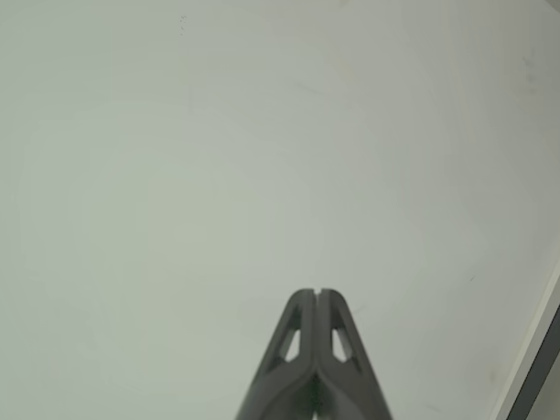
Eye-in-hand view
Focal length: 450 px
Q1. Could you check if the point at (557, 73) is closer to the camera than 70 centimeters?
Options: No | Yes
A1. Yes

Q2. Please tell me the depth of the point at (358, 274) as seen from the camera.
Options: 118.3 centimeters | 213.7 centimeters | 386.0 centimeters | 65.5 centimeters
A2. 65.5 centimeters

Q3. Tell me the distance from the viewpoint to the point at (384, 262).
Options: 139.5 centimeters | 64.6 centimeters
A3. 64.6 centimeters

Q4. How far is the point at (312, 90) located from the point at (358, 274)?
Options: 56.7 centimeters | 26.7 centimeters
A4. 26.7 centimeters

Q5. Give me the range from the camera to the point at (312, 90).
Options: 115.0 centimeters | 55.6 centimeters
A5. 55.6 centimeters

Q6. What is the depth value of the point at (459, 122)?
Options: 33.8 centimeters | 56.4 centimeters
A6. 56.4 centimeters

